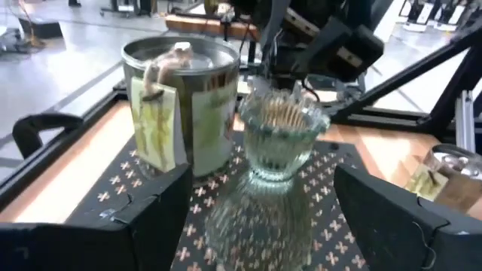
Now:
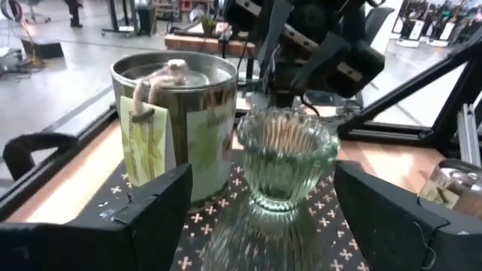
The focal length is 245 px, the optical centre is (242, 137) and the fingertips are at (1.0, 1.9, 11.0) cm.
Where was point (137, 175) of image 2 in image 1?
[147, 150]
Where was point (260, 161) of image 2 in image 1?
[258, 137]
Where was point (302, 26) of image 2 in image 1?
[304, 10]
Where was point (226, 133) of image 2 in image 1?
[228, 113]
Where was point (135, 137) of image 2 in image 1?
[146, 115]
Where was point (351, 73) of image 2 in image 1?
[350, 58]
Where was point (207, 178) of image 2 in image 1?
[210, 155]
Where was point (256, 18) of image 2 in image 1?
[258, 2]
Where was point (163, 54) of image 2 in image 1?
[169, 37]
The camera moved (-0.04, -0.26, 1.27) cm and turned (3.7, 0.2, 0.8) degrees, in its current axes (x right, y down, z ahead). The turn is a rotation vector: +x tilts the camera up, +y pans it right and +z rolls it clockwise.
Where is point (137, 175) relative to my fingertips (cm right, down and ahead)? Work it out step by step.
Match in image 1: (147, 150)
Lens distortion: small
Without the rotation = (147, 150) rotated by (-3.7, -0.2, -0.8) degrees = (146, 167)
Parallax in x = 146 - 137 = 9 px, too small to triangulate
Depth: about 13.9 cm
Right of the camera = (x - centre x) * depth / focal length = (137 - 242) * 13.9 / 245 = -6.0 cm
Down from the camera = (y - centre y) * depth / focal length = (175 - 137) * 13.9 / 245 = 2.2 cm
Offset = (right, down, depth) - fingertips = (-6.0, 2.2, 13.9) - (1.0, 1.9, 11.0) = (-7.0, 0.3, 2.9) cm
Would closing now pinch that exact spot? no
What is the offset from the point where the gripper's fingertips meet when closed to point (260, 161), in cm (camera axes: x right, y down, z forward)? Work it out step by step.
Match in image 1: (258, 137)
Lens distortion: small
Without the rotation = (258, 137) rotated by (-3.7, -0.2, -0.8) degrees = (257, 153)
Parallax in y = 153 - 161 = -8 px, too small to triangulate
Depth: about 9.8 cm
Right of the camera = (x - centre x) * depth / focal length = (260 - 242) * 9.8 / 245 = 0.7 cm
Down from the camera = (y - centre y) * depth / focal length = (161 - 137) * 9.8 / 245 = 1.0 cm
Offset = (right, down, depth) - fingertips = (0.7, 1.0, 9.8) - (1.0, 1.9, 11.0) = (-0.3, -0.9, -1.2) cm
Would closing now pinch that exact spot? maybe
